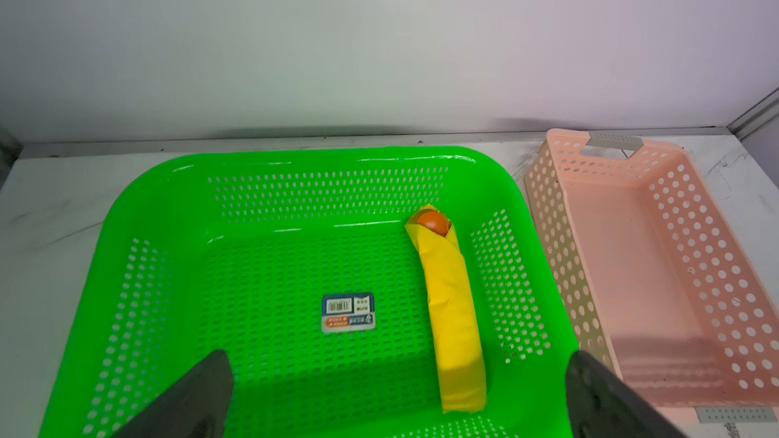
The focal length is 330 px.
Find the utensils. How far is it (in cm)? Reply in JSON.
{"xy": [433, 222], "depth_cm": 38.9}
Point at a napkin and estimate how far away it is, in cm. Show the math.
Position in the image: (452, 314)
Opposite edges: (429, 315), (474, 306)
Apparent span = sqrt((474 - 429)**2 + (315 - 306)**2) = 46 px
Real span ~ 5.0 cm
Depth = focal length * real span / apparent span = 330 * 5.0 / 46 = 35.9 cm
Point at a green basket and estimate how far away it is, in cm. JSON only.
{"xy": [141, 222], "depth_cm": 28.2}
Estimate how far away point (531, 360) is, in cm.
30.5
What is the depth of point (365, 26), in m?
0.37
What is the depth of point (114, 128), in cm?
41.4
